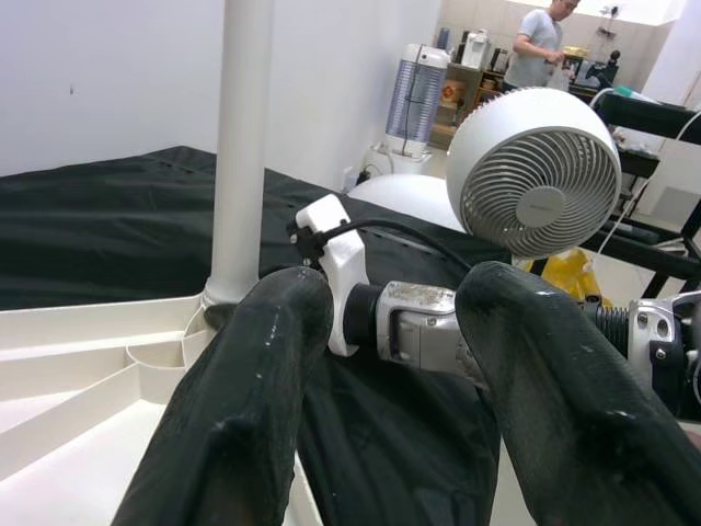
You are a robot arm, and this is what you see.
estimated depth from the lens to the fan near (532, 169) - 63.2 centimetres
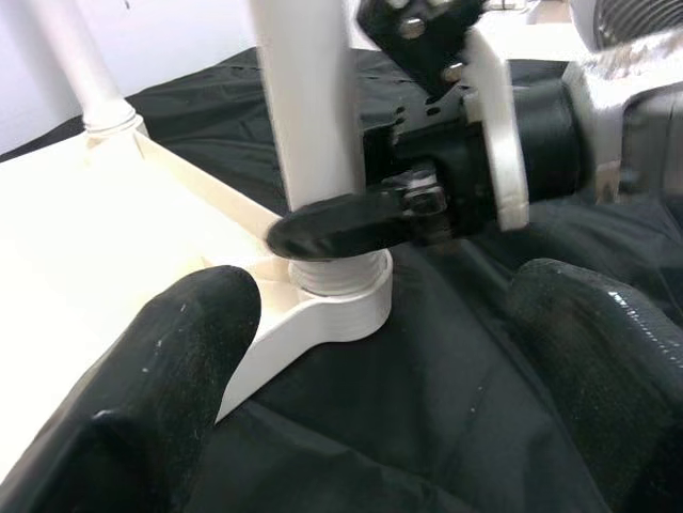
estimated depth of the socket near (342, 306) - 19.7 centimetres
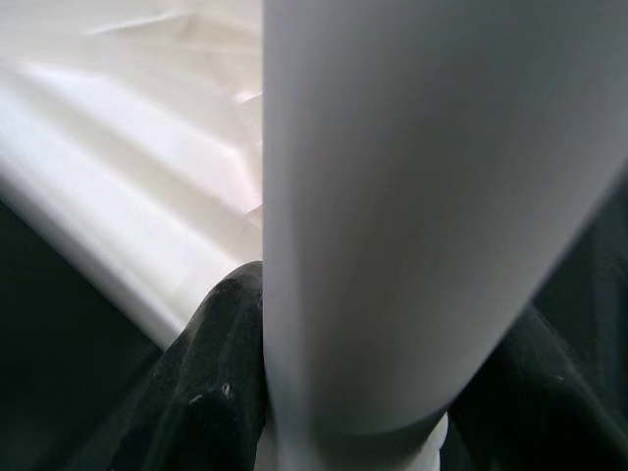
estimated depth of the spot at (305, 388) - 6.1 centimetres
